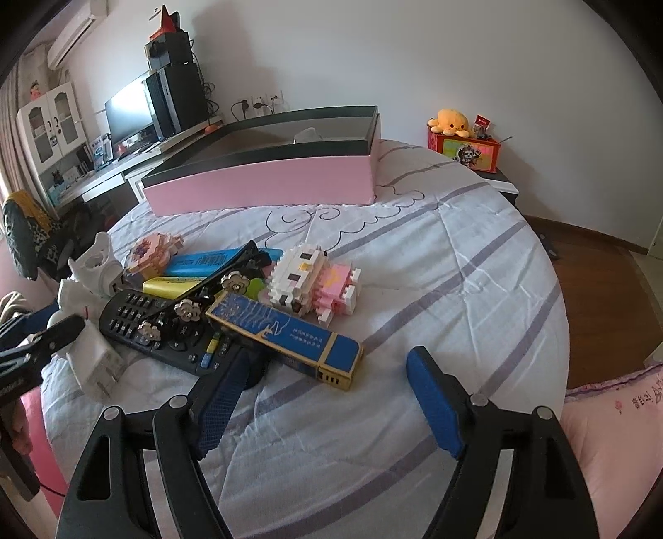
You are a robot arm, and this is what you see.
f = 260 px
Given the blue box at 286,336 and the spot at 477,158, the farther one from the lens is the spot at 477,158.
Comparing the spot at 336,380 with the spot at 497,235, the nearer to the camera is the spot at 336,380.
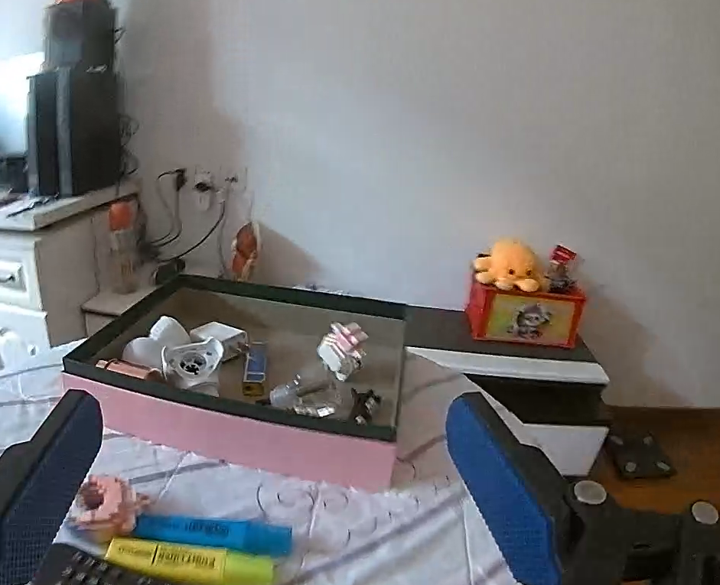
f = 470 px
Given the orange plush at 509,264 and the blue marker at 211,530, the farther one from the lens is the orange plush.
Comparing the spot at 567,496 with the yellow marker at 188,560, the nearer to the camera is the spot at 567,496.
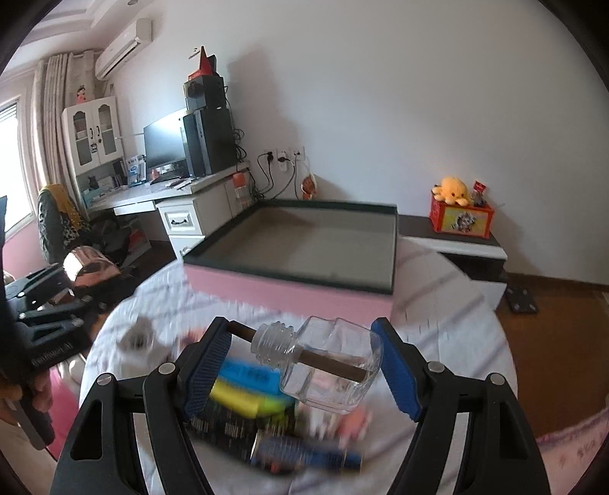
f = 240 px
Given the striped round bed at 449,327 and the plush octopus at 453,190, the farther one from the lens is the plush octopus.
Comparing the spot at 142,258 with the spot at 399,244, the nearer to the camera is the spot at 399,244.
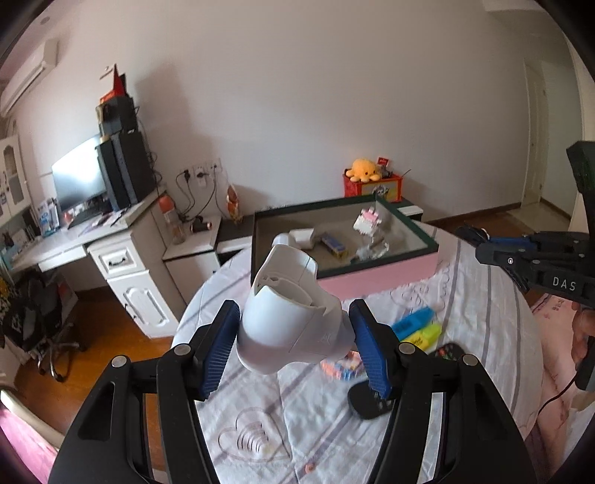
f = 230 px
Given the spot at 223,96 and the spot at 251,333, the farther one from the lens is the spot at 223,96.
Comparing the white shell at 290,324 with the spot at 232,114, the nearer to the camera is the white shell at 290,324.
